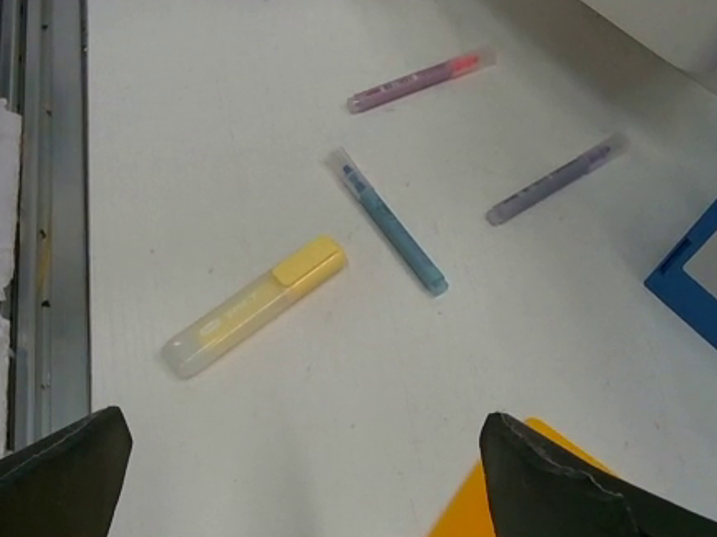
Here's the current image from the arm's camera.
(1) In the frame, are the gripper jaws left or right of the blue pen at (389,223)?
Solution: Left.
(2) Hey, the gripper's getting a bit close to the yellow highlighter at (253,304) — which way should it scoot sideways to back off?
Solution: Right.
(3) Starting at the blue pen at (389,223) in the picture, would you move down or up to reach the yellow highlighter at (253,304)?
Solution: Down.
